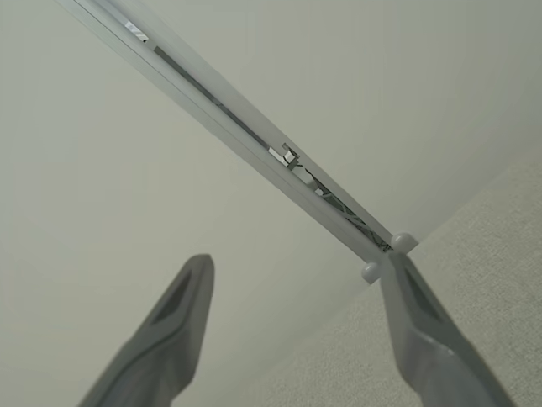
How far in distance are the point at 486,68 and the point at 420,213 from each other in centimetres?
24.4

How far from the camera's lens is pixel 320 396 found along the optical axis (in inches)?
14.70

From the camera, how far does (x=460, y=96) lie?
628 millimetres

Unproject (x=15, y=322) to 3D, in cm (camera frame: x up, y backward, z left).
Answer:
(-22.9, -80.3, 49.2)

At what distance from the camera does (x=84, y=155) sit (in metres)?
0.694

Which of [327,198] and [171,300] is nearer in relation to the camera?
[171,300]

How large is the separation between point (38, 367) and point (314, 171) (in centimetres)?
68.1

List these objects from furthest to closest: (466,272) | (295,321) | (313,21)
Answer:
1. (295,321)
2. (313,21)
3. (466,272)

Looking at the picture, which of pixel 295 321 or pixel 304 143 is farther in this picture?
pixel 295 321

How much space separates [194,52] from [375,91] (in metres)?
0.277

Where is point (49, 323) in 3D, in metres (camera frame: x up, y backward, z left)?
(-0.231, -0.802, 0.427)

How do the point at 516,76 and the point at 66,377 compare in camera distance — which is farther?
the point at 66,377

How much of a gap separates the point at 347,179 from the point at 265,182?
0.136 m

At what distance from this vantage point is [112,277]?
0.763 m

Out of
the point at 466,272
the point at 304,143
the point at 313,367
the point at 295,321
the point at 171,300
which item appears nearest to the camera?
the point at 171,300

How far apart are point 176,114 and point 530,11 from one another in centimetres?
53.7

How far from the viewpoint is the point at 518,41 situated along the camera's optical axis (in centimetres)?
59.2

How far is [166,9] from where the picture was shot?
2.032ft

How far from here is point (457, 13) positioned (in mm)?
587

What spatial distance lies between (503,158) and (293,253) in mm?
381

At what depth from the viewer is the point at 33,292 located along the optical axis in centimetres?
78.0

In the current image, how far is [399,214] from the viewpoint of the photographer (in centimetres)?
70.8

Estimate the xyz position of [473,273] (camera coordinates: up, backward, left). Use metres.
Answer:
(-0.057, -0.326, -0.164)
